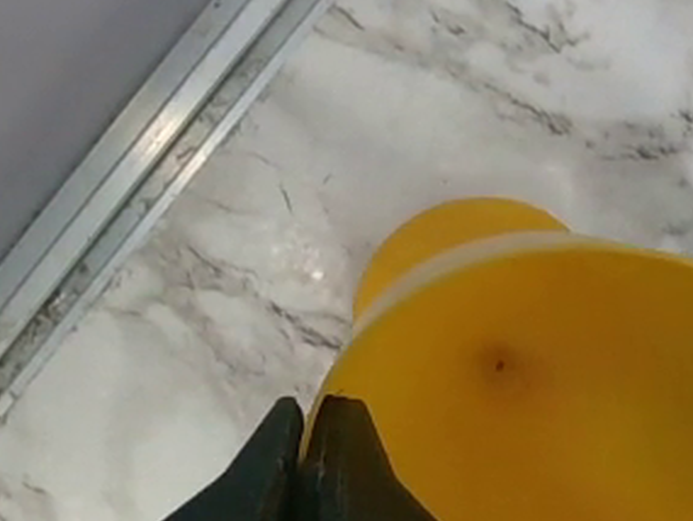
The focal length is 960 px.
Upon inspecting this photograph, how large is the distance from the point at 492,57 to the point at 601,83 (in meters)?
0.04

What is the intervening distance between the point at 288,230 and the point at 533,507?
162 millimetres

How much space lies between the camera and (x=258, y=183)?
0.32m

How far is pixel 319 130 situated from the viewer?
1.044 feet

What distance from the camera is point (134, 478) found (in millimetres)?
317

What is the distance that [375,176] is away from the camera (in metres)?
0.32

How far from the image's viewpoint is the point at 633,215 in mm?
312

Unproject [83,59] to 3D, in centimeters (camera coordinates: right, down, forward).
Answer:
(-8.0, -6.1, 29.4)

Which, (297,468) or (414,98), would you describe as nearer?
(297,468)

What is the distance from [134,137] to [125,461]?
4.32 inches

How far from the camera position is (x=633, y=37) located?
314mm

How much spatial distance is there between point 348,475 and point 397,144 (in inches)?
8.68

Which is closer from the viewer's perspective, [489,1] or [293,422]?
[293,422]

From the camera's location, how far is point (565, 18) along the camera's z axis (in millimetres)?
315

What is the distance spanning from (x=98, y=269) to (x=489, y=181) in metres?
0.13

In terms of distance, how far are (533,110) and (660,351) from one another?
166 mm

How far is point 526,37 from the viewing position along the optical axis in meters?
0.32

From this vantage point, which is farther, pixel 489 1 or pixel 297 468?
pixel 489 1

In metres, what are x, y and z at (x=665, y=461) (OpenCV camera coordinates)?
(0.056, 0.035, 0.166)

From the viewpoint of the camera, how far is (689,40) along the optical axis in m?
0.31

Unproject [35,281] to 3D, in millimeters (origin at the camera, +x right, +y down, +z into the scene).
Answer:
(-107, 7, 330)
